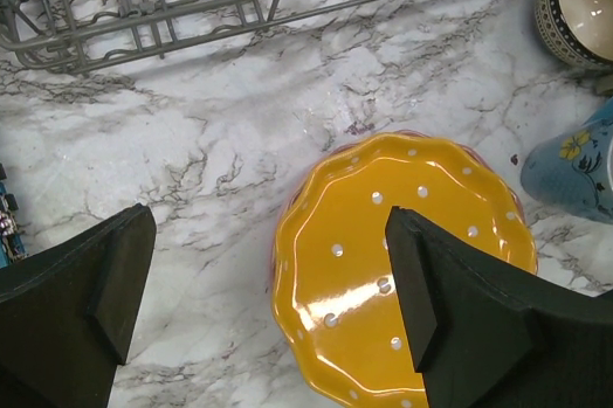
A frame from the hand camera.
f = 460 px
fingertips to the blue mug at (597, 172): 269 millimeters
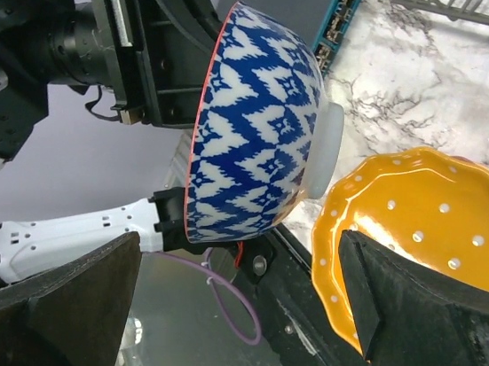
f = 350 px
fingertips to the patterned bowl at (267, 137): 47 millimeters
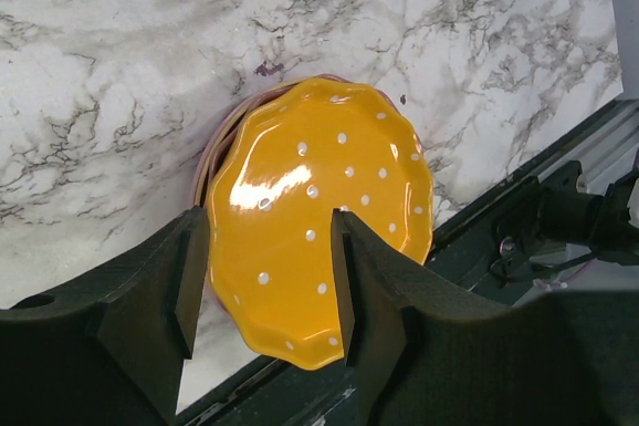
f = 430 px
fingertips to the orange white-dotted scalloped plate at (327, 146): 166 millimeters
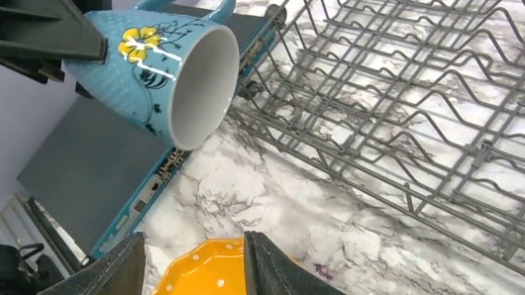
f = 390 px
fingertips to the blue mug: 108 millimeters
